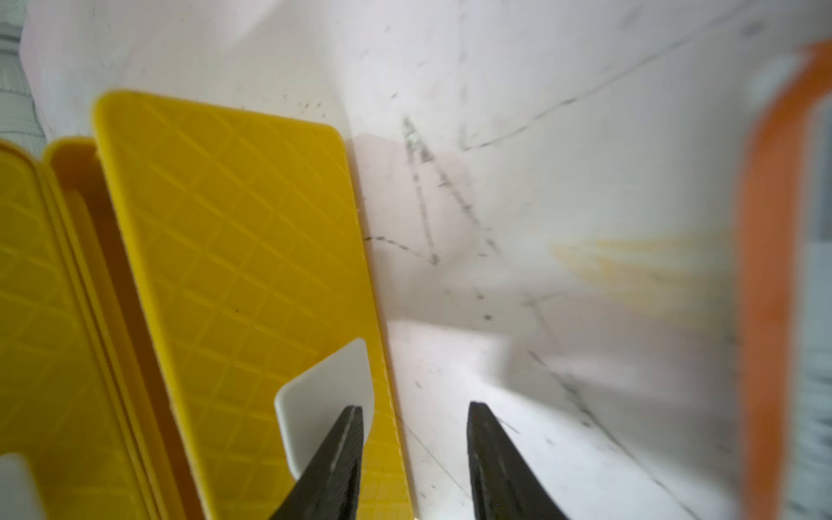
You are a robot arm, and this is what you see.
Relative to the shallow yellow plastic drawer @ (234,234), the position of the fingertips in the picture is lower.
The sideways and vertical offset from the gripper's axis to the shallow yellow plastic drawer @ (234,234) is 52 mm left and 55 mm up.
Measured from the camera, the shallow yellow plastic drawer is 84 mm away.
